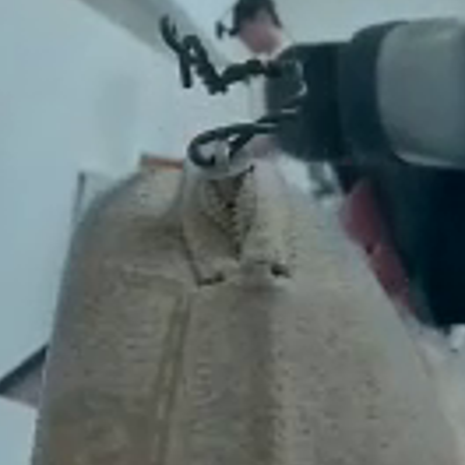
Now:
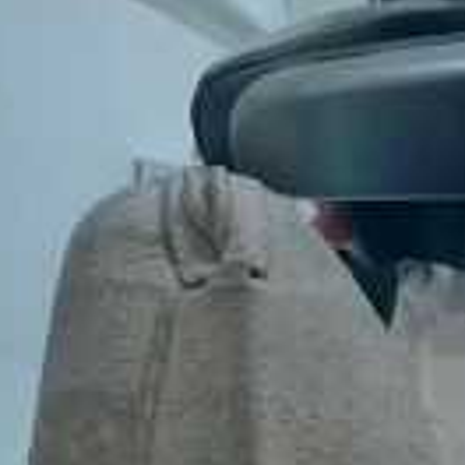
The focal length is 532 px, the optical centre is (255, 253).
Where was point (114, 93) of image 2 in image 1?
[63, 101]
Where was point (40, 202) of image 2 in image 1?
out of view
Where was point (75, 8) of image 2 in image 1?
[29, 11]
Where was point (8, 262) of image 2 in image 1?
out of view
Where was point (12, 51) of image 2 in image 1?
out of view
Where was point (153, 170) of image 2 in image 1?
[99, 183]
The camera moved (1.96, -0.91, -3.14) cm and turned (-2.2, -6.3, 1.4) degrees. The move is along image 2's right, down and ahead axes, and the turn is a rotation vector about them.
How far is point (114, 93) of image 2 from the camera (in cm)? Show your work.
Match in image 1: (63, 101)
Lens distortion: too large to triangulate
Estimated depth ≈ 186.6 cm
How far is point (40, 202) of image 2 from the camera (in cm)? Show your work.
Match in image 1: out of view, so can't triangulate
Estimated depth ≈ 154.9 cm
